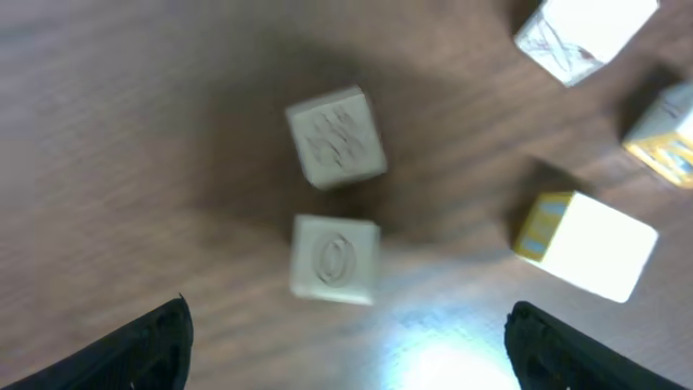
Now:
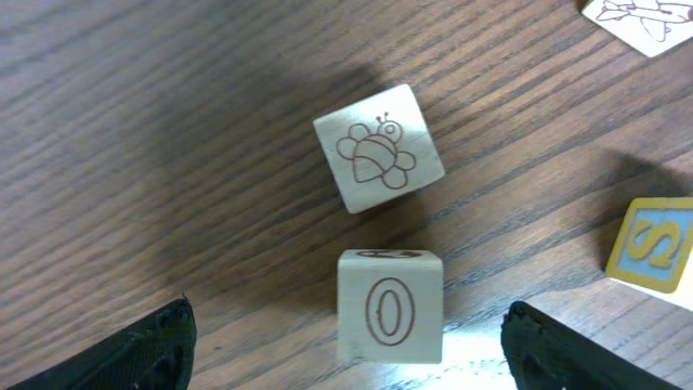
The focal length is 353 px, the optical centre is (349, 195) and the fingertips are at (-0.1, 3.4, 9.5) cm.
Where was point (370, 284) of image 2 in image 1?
[320, 238]
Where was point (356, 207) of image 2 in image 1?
[318, 183]
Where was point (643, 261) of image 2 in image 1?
[533, 240]
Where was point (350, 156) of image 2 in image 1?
[315, 141]
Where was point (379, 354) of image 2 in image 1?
[321, 289]
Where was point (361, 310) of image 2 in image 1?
[310, 256]
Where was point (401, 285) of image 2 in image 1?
[343, 240]
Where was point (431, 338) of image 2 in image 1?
[365, 284]
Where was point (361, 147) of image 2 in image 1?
[324, 133]
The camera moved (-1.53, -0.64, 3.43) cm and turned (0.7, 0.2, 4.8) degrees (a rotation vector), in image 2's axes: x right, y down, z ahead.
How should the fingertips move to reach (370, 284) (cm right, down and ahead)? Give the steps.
Match in image 1: (320, 238)
Lens distortion: small
Corrected for the turn = (320, 238) rotated by (-0.7, -0.2, -4.8) degrees = (323, 245)
Disparity in x = 323 − 370 = -47 px
Pixels from centre = 323 − 349 = -26 px
Depth = (focal length × move right − pixels from centre × move ahead) ÷ disparity = (353 × (-1.53) − (-26) × 3.43) ÷ (-47) = (-540.09 − (-89.18)) ÷ (-47) = -450.91 ÷ (-47) = 9.6 cm
Right of the camera = (x − centre x) × depth ÷ focal length = (370 − 349) × 9.6 ÷ 353 = 0.6 cm
Down from the camera = (y − centre y) × depth ÷ focal length = (284 − 195) × 9.6 ÷ 353 = 2.4 cm
From the fingertips = (right, down, depth) − fingertips = (0.6, 2.4, 9.6) − (-0.1, 3.4, 9.5) = (0.7, -1.0, 0.1) cm
If I closed now, would that point be between the fingertips? yes
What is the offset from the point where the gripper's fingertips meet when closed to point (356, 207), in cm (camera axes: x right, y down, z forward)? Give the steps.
Match in image 1: (318, 183)
Lens distortion: small
Corrected for the turn = (318, 183) rotated by (-0.7, -0.2, -4.8) degrees = (316, 190)
Disparity in x = 316 − 356 = -40 px
Pixels from centre = 316 − 349 = -33 px
Depth = (focal length × move right − pixels from centre × move ahead) ÷ disparity = (353 × (-1.53) − (-33) × 3.43) ÷ (-40) = (-540.09 − (-113.19)) ÷ (-40) = -426.9 ÷ (-40) = 10.7 cm
Right of the camera = (x − centre x) × depth ÷ focal length = (356 − 349) × 10.7 ÷ 353 = 0.2 cm
Down from the camera = (y − centre y) × depth ÷ focal length = (207 − 195) × 10.7 ÷ 353 = 0.4 cm
From the fingertips = (right, down, depth) − fingertips = (0.2, 0.4, 10.7) − (-0.1, 3.4, 9.5) = (0.3, -3.0, 1.2) cm
If I closed now, would that point be between the fingertips? no
